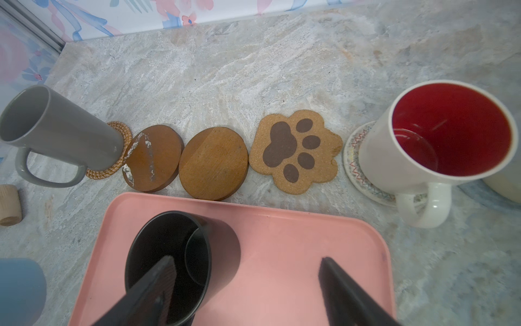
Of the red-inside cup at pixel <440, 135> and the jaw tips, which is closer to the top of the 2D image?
The red-inside cup at pixel <440, 135>
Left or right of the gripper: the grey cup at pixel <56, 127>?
Left
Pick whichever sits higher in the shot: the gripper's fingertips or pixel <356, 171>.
Pixel <356, 171>
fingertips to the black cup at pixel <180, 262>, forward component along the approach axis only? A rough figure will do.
0.09 m
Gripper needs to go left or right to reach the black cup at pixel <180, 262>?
Left
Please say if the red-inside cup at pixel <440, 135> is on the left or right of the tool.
Right
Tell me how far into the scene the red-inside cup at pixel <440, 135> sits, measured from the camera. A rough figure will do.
0.20 m
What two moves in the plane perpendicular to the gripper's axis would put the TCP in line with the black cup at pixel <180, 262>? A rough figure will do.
Left 0.08 m / down 0.12 m
